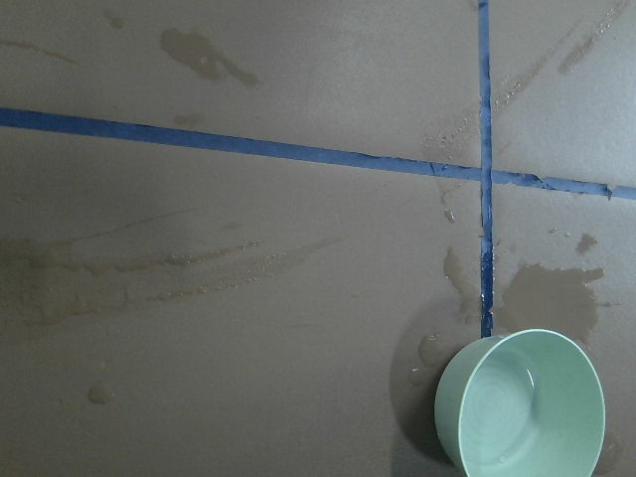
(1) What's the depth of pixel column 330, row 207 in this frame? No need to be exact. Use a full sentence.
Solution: The range from the camera to pixel column 330, row 207 is 31 cm.
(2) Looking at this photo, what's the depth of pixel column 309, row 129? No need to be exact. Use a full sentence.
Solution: Pixel column 309, row 129 appears at a camera distance of 31 cm.
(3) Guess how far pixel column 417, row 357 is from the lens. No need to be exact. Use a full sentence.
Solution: In this image, the depth of pixel column 417, row 357 is roughly 32 cm.
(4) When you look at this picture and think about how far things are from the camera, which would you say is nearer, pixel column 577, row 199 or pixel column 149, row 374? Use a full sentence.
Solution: For pixel column 577, row 199 versus pixel column 149, row 374, closer to the camera is pixel column 149, row 374.
